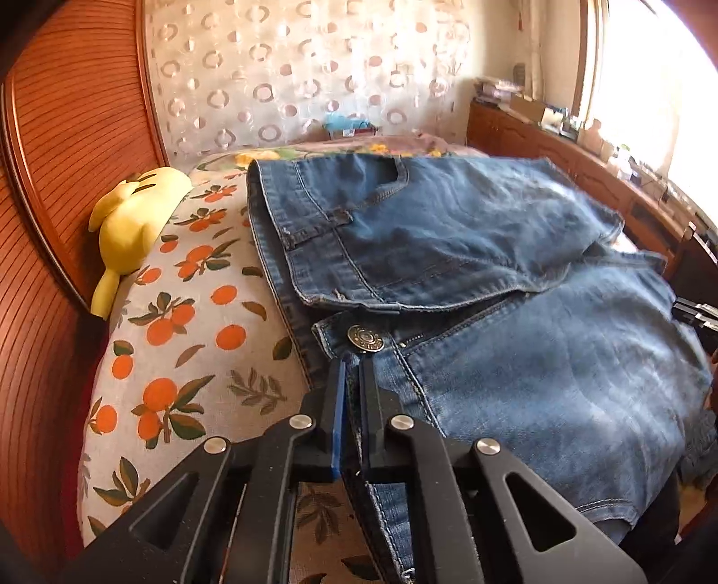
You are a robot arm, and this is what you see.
Point (323, 449) lies at roughly 7 cm from the camera.
Point (155, 376) is at a depth of 14 cm.
Point (496, 422) has a depth from the camera of 12 cm.
The estimated depth of point (368, 434) from the camera is 7 cm.
Given point (348, 212) and point (158, 210), the farther one from the lens is point (158, 210).
